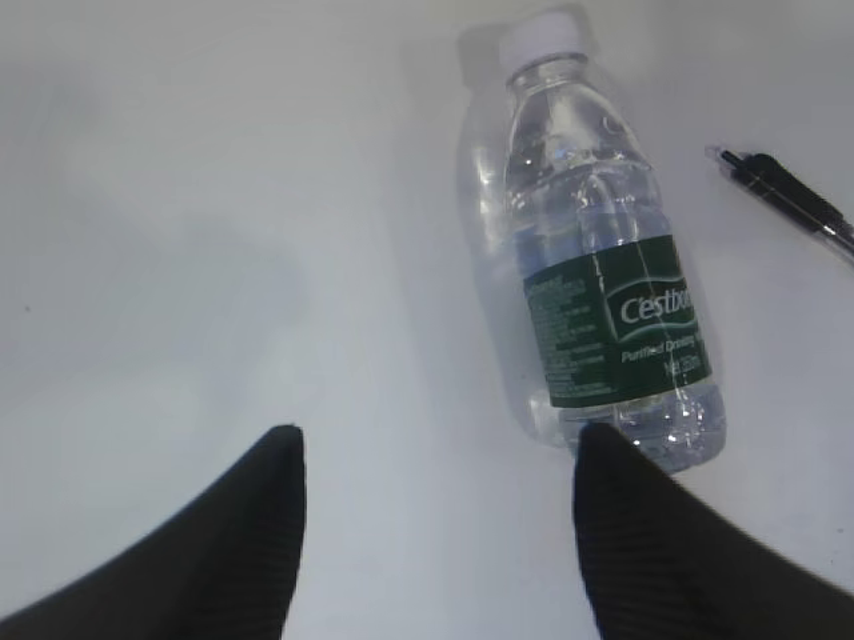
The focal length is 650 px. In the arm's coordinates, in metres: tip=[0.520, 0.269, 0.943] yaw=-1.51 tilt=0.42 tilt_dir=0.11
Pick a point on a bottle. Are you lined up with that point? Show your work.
Bottle: at (621, 347)
Spot straight below the gripper: (443, 388)
Offset right in the picture ≈ 0.062 m
Offset up in the picture ≈ 0.020 m
Picture right, in the arm's axes = (cos(yaw), sin(yaw)) = (cos(-1.51), sin(-1.51)) = (0.061, -0.998)
Picture up, in the arm's axes = (-sin(yaw), cos(yaw)) = (0.998, 0.061)
Move = offset right × picture right + offset up × picture up = 0.062 × (0.061, -0.998) + 0.020 × (0.998, 0.061) = (0.024, -0.061) m
New position = tip + move = (0.520, 0.269) + (0.024, -0.061) = (0.544, 0.208) m
Distance to move = √(0.024² + (-0.061)²) = 0.066 m
Lined up (within 0.02 m)? 0.066 ≥ 0.02, so no
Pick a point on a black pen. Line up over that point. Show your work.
Black pen: at (757, 172)
Spot straight below the gripper: (443, 388)
Offset right in the picture ≈ 0.134 m
Offset up in the picture ≈ 0.094 m
Picture right, in the arm's axes = (cos(yaw), sin(yaw)) = (cos(-1.51), sin(-1.51)) = (0.061, -0.998)
Picture up, in the arm's axes = (-sin(yaw), cos(yaw)) = (0.998, 0.061)
Move = offset right × picture right + offset up × picture up = 0.134 × (0.061, -0.998) + 0.094 × (0.998, 0.061) = (0.102, -0.128) m
New position = tip + move = (0.520, 0.269) + (0.102, -0.128) = (0.622, 0.141) m
Distance to move = √(0.102² + (-0.128)²) = 0.164 m
Lined up already (within 0.02 m)? 0.164 ≥ 0.02, so no
